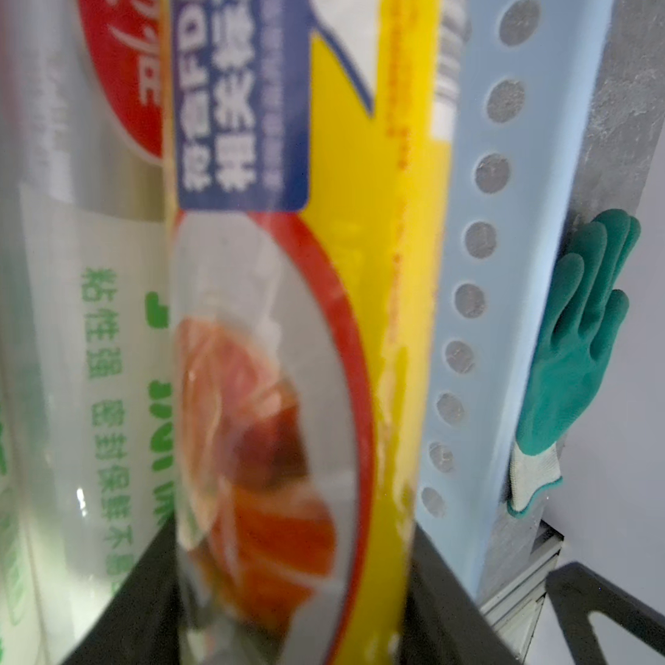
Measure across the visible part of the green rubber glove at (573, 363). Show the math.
Actual span ~ 22.5 cm
Edges: (543, 492), (609, 210)
Span in pixels = sqrt((609 - 543)**2 + (492 - 210)**2) = 290 px
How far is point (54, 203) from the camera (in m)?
0.07
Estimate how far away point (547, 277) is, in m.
0.09
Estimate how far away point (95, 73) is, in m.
0.07
